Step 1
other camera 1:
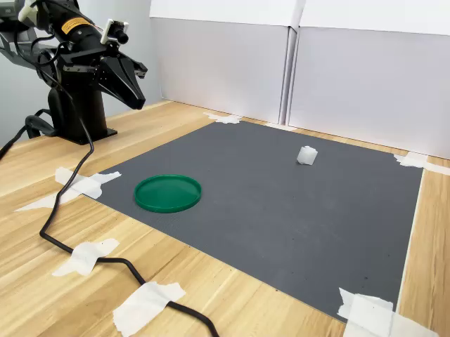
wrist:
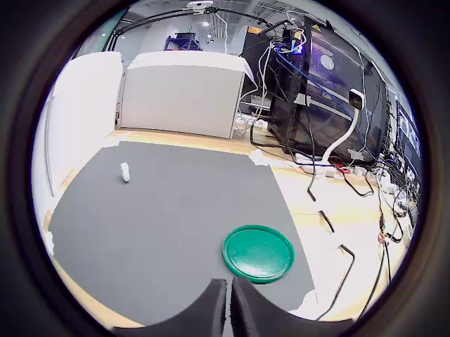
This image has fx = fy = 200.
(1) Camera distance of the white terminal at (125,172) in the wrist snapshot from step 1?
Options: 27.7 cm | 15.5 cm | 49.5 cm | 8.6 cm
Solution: 27.7 cm
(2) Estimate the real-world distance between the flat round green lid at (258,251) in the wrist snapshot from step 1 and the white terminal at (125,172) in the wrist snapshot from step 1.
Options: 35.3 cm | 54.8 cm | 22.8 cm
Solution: 22.8 cm
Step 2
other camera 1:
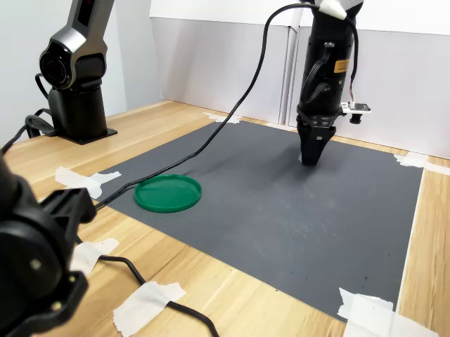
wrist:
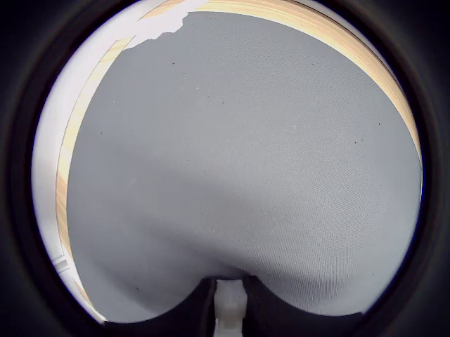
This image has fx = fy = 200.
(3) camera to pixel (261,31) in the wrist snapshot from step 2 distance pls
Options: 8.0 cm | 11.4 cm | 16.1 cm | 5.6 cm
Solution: 8.0 cm
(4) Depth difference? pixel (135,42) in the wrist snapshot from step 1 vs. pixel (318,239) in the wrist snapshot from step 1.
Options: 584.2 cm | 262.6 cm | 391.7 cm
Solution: 262.6 cm
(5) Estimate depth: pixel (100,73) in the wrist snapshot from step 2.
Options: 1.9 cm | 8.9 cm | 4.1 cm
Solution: 8.9 cm
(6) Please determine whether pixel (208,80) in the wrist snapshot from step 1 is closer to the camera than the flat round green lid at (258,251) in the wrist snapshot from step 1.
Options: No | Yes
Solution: No
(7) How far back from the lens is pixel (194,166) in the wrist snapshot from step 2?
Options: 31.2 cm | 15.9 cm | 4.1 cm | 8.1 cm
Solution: 8.1 cm
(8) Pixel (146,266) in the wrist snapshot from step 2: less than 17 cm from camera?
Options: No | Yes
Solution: Yes
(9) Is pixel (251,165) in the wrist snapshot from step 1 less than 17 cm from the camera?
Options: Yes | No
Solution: No
